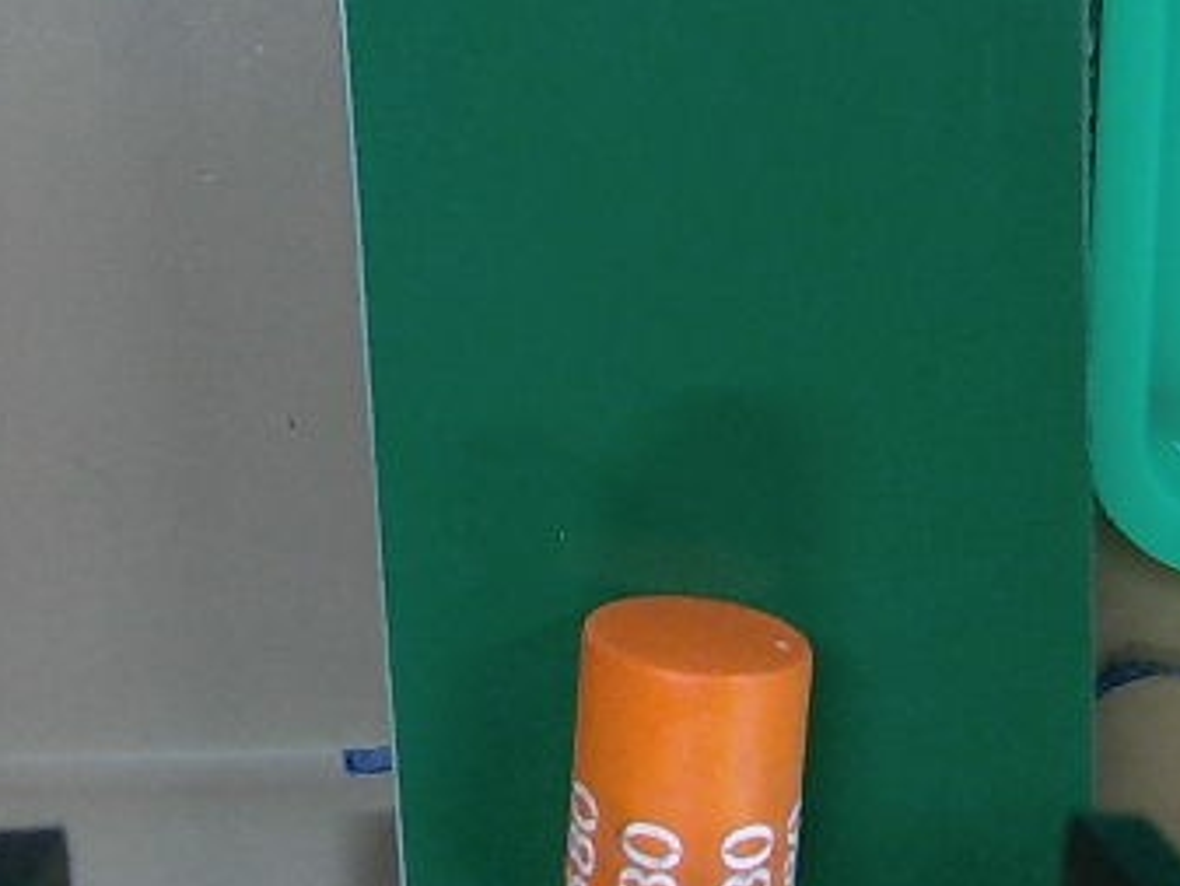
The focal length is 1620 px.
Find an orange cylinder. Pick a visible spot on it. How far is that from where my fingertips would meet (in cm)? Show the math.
Where the fingertips would meet: at (561, 870), depth ≈ 16.0 cm
Orange cylinder: at (691, 684), depth ≈ 30.6 cm
Ahead = object depth - fingertip depth = 30.6 - 16.0 = 14.6 cm
Right of the fingertips ≈ 3.5 cm
Down from the fingertips ≈ 2.0 cm
Straight-line distance = √(ahead² + right² + down²) = √(14.6² + 3.5² + 2.0²) = 15.1 cm
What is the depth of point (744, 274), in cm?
33.2
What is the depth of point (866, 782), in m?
0.34
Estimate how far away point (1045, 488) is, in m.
0.34
